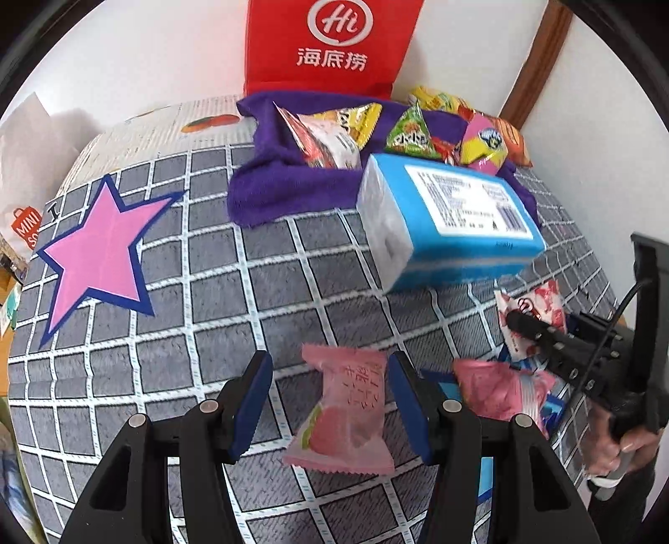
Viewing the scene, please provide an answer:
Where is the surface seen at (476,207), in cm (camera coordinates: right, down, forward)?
(10.7, -6.1, 16.0)

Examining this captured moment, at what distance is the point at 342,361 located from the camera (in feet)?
0.426

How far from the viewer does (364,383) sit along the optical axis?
0.409 ft

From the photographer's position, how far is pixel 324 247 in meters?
0.190

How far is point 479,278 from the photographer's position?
0.192 metres

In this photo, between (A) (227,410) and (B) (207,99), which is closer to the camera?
(A) (227,410)

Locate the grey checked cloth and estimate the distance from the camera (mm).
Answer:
(209, 327), 146 mm

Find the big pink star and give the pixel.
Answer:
[100,251]

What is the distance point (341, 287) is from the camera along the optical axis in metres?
0.176

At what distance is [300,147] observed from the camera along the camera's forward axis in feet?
0.733

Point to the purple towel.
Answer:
(284,184)

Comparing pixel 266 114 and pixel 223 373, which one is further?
pixel 266 114

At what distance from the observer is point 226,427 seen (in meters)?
0.067

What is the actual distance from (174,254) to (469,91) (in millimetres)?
708

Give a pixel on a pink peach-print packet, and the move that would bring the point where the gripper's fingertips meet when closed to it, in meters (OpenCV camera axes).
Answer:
(347,414), offset (0.009, 0.025, -0.016)

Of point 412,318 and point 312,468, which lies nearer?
point 312,468

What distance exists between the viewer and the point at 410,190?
0.151 metres

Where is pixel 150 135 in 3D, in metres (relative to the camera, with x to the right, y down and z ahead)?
(-0.248, -0.214, 0.241)

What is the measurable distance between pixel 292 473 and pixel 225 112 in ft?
1.382

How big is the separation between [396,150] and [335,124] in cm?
9.0

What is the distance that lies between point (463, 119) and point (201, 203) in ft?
1.403
